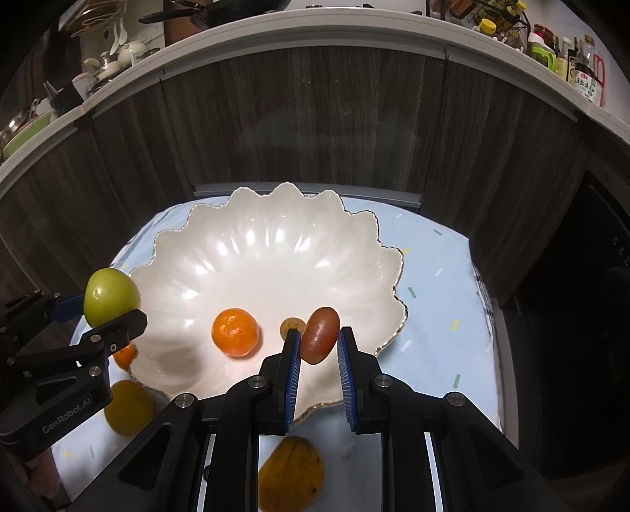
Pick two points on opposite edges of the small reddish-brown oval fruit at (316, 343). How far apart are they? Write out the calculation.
True size: about 3.1 cm
Edges: (308, 364), (331, 307)
Apparent size = sqrt((331 - 308)^2 + (364 - 307)^2) = 61 px
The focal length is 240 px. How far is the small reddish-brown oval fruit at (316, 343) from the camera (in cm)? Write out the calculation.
Depth = focal length * true size / apparent size = 240 * 3.1 / 61 = 12.2 cm
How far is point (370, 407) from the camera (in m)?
0.069
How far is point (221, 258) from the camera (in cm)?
30.0
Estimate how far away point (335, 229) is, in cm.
28.3
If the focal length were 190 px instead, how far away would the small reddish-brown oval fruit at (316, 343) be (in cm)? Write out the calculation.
Depth = focal length * true size / apparent size = 190 * 3.1 / 61 = 9.7 cm
